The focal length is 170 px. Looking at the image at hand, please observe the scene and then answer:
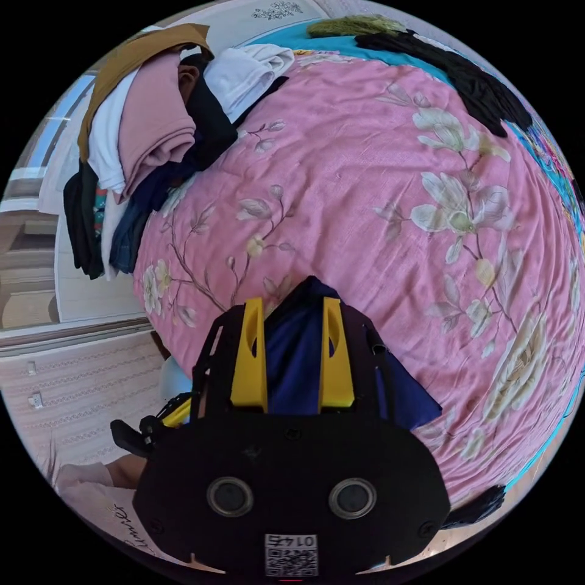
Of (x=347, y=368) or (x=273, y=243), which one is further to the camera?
(x=273, y=243)

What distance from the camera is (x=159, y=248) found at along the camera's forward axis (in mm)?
288

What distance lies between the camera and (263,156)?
0.661 ft

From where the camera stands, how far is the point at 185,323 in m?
0.276

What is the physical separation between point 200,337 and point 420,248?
342 mm

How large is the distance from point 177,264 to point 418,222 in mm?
370

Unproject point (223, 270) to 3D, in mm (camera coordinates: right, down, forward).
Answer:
(-100, -38, 229)

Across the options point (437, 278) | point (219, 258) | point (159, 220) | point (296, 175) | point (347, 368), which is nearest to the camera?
point (347, 368)

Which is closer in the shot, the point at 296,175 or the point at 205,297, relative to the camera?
the point at 296,175

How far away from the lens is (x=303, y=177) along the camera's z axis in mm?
183

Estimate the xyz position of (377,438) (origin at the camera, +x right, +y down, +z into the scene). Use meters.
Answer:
(0.027, 0.045, 0.040)

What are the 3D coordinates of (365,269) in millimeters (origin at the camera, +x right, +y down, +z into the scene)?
(78, -30, 172)

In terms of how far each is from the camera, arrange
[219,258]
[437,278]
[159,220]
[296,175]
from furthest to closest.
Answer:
[159,220] > [219,258] > [296,175] > [437,278]

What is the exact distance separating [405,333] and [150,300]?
1.631 feet

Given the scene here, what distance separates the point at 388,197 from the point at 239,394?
0.720 ft

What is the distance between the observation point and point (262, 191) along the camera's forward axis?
206mm

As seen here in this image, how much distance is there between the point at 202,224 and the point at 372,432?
31.5cm

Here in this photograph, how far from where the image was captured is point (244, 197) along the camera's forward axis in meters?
0.217

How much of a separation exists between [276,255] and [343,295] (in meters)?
0.091

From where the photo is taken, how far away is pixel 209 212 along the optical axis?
9.44 inches

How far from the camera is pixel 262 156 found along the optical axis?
0.663 ft

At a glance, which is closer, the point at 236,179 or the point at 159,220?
the point at 236,179

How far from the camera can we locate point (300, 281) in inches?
7.59
